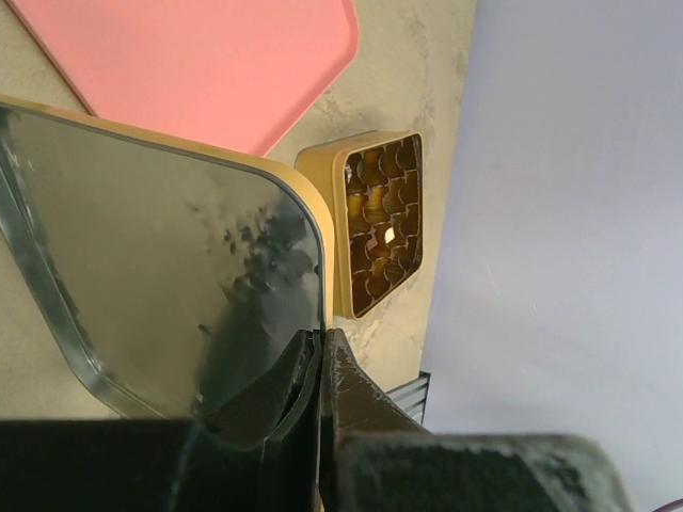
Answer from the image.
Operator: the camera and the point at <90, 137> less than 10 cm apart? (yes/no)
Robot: No
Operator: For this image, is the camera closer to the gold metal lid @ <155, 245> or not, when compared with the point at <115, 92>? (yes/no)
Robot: Yes
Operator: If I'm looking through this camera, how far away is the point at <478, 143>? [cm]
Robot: The depth is 82.3 cm.
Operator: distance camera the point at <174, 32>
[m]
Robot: 0.323 m, roughly.
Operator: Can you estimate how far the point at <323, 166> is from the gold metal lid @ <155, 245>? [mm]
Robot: 281 mm
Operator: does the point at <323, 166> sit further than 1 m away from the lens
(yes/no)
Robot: No
